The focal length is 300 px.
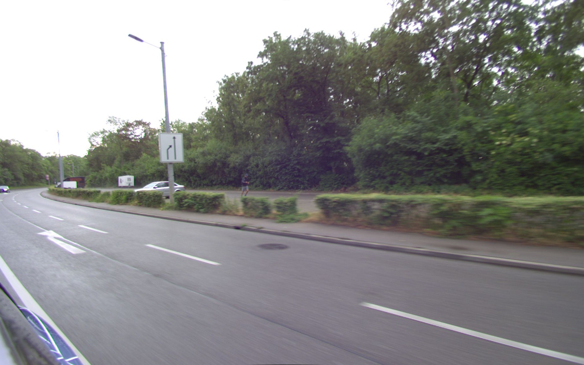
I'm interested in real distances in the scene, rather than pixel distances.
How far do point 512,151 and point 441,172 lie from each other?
382cm

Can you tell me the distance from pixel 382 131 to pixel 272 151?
597 inches

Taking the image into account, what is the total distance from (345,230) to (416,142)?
13.9 meters

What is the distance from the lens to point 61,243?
7.95 metres

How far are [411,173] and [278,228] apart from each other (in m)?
14.7

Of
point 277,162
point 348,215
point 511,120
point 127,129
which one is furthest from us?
point 127,129

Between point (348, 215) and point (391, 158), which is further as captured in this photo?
point (391, 158)

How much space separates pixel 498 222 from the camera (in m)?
6.79

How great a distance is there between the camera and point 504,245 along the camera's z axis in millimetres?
6450

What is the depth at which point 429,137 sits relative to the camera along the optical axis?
19.7 meters

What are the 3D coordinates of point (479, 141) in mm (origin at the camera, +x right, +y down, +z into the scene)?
(11230, -2254, 17723)

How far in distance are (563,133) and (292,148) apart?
23.7 m

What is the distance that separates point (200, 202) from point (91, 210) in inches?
397

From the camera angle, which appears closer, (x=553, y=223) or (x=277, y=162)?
(x=553, y=223)

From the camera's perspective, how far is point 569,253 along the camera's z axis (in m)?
5.67

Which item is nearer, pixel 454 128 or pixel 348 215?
pixel 348 215

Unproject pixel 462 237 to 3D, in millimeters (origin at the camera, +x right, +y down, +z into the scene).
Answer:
(4066, 1275, 7067)

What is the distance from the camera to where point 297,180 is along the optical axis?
33.1 m

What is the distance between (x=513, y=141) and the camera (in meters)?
16.8

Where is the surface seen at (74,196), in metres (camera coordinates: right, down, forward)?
(-23.22, 1.58, 33.05)

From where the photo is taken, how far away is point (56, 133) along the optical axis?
141 ft

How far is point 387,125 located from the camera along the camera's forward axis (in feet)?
68.3

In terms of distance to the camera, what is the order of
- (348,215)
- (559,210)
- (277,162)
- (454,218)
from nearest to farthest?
(559,210) → (454,218) → (348,215) → (277,162)
